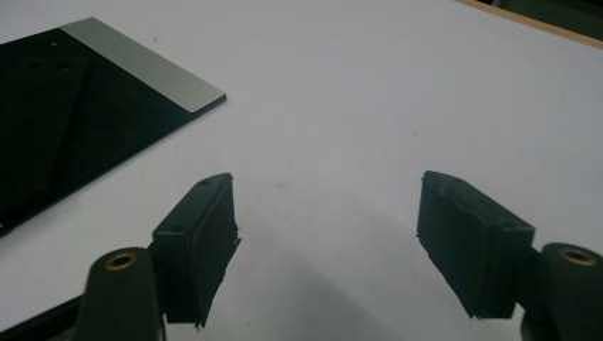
**Which is further into the scene, the surface at 428,49 or the surface at 251,296?**
the surface at 428,49

**Seen from the camera, which is farther off, the surface at 390,166 or the surface at 461,239?**
the surface at 390,166

**Camera-to-surface at 450,240 range?**
8.0 cm

**Which of the surface at 66,130 and the surface at 583,128 is at the greater distance from the camera?**
the surface at 583,128

**need distance the surface at 66,130 to the surface at 251,296**
13.7 cm

